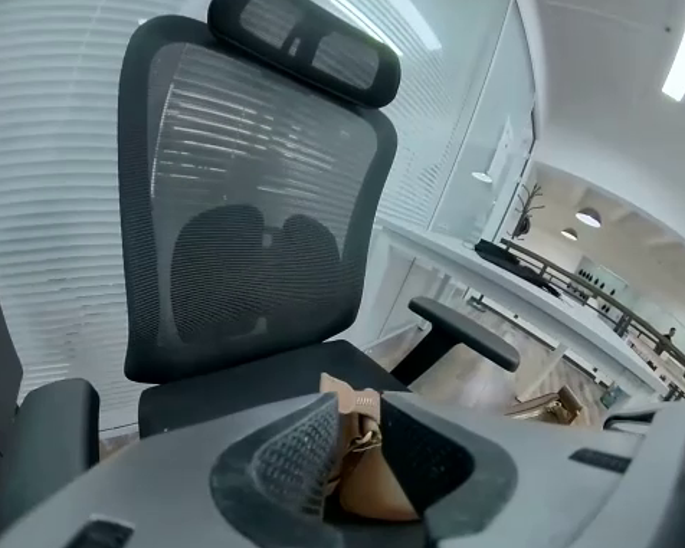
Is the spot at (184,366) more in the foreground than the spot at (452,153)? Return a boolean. true
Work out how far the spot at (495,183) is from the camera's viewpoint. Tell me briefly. 1.449 meters.
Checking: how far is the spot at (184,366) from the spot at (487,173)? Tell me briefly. About 1.774 meters.
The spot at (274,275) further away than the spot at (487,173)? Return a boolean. false
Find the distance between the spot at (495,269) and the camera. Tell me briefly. Approximately 0.538 meters.
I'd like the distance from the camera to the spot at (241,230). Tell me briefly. The camera is 0.324 meters from the spot at (241,230).
